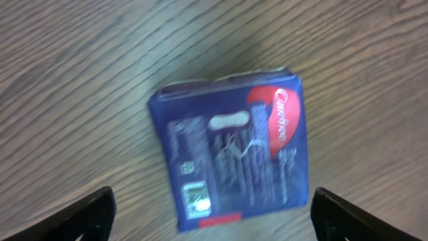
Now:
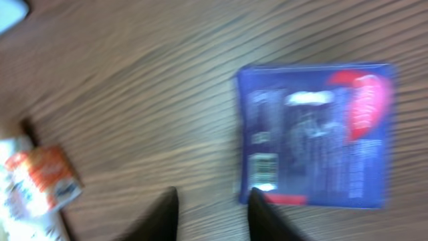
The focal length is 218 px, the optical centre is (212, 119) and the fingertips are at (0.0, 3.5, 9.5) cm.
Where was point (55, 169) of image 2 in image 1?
out of view
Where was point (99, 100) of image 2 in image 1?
out of view
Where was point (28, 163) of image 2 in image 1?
out of view
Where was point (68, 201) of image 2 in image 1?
out of view
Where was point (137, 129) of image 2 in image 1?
[35, 172]
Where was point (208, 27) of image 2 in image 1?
[82, 37]
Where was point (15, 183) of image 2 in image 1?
out of view
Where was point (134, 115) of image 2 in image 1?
[25, 157]
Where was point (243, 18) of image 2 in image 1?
[119, 23]
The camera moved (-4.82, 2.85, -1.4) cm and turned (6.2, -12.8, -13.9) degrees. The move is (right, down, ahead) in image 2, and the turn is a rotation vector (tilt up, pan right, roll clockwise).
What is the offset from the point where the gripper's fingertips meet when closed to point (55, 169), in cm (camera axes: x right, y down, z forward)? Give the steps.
Match in image 1: out of view, so can't triangulate
Depth ~ 26.2 cm
Right of the camera ~ -19.1 cm
Down from the camera ~ 6.1 cm
Offset = (right, down, depth) - fingertips = (-19.1, 6.1, 26.2) - (0.0, 3.5, 9.5) = (-19.1, 2.6, 16.7) cm
Would closing now pinch that exact spot? no
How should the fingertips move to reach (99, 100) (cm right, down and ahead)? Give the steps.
Match in image 1: out of view, so can't triangulate
Depth ~ 27.0 cm
Right of the camera = (x - centre x) * depth / focal length = (99 - 212) * 27.0 / 218 = -14.0 cm
Down from the camera = (y - centre y) * depth / focal length = (100 - 119) * 27.0 / 218 = -2.4 cm
Offset = (right, down, depth) - fingertips = (-14.0, -2.4, 27.0) - (0.0, 3.5, 9.5) = (-14.0, -5.9, 17.5) cm
Would closing now pinch that exact spot? no
